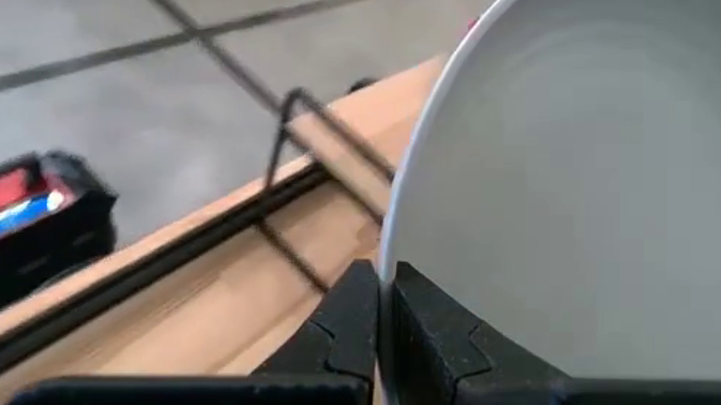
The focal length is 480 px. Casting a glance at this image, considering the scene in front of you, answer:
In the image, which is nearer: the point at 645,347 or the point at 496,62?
the point at 496,62

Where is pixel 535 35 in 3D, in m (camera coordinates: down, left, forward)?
(-0.044, -0.047, 0.127)

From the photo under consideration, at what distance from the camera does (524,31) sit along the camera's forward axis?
125 millimetres

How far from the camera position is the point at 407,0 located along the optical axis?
293.6 cm

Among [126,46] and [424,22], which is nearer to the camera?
[126,46]

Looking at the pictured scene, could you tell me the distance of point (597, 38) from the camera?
13.7 cm

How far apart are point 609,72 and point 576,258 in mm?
56

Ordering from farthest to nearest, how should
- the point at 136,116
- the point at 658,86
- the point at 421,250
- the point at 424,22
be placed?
the point at 424,22 → the point at 136,116 → the point at 658,86 → the point at 421,250

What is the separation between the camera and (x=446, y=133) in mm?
121

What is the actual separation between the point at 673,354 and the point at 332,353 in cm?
14.5

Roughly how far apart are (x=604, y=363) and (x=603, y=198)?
0.172 ft

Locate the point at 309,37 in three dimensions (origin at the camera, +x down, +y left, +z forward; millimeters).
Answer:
(-818, 255, 2332)

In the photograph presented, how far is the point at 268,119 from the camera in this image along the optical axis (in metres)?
1.86

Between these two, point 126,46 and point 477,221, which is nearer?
point 477,221

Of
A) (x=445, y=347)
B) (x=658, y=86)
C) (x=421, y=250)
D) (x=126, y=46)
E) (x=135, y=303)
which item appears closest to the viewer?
(x=445, y=347)

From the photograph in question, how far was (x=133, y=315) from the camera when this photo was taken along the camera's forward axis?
0.38m

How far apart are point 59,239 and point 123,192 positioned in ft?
1.67

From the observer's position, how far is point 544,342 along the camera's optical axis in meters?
0.14

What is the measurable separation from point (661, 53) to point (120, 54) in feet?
6.69

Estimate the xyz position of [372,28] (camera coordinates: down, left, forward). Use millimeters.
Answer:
(-947, -62, 2578)

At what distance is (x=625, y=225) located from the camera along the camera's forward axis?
0.15 metres

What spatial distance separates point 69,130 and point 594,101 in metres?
1.72

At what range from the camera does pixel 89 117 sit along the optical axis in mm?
1575
